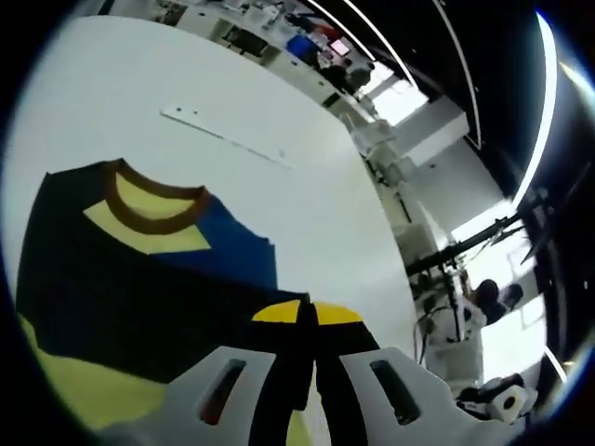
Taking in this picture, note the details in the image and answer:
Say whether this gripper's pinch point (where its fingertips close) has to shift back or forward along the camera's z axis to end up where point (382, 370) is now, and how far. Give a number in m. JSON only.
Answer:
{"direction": "back", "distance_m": 0.072}

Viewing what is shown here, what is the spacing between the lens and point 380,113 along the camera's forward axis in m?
5.02

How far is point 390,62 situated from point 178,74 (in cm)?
734.3

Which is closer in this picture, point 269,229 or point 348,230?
point 269,229

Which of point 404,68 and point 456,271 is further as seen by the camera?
point 404,68

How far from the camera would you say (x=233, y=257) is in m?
0.21

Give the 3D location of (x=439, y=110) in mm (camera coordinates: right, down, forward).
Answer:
(2803, -2276, 2960)

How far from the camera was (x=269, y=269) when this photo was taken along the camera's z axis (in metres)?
0.24

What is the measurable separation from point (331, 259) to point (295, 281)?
0.10m

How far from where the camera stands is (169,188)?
0.19 metres

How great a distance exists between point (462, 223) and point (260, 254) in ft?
14.77

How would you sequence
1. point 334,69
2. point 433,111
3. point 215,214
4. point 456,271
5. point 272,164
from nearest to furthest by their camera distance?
point 215,214 < point 272,164 < point 456,271 < point 334,69 < point 433,111

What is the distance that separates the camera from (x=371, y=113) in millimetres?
3992

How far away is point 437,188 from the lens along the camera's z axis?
12.295ft

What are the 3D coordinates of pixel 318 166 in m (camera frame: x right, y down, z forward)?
(0.032, -0.132, 0.493)

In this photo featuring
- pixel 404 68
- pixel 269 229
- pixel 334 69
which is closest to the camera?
pixel 269 229

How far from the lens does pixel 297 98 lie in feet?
2.30

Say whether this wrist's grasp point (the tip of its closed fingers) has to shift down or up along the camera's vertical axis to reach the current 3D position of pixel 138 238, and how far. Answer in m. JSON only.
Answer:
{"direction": "up", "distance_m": 0.031}

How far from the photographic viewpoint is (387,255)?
0.53 m

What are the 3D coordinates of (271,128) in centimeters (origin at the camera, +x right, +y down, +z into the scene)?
(-8.0, -21.2, 42.7)

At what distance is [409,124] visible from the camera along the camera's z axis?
136.89 inches

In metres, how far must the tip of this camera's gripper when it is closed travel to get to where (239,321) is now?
0.10

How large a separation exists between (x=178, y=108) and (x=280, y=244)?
0.30 metres

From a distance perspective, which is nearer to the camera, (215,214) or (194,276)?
(194,276)

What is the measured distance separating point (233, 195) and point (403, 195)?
4.84 m

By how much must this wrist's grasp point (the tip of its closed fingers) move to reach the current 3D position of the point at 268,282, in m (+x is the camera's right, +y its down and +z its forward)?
(-0.044, 0.028, 0.106)

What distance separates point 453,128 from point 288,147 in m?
4.27
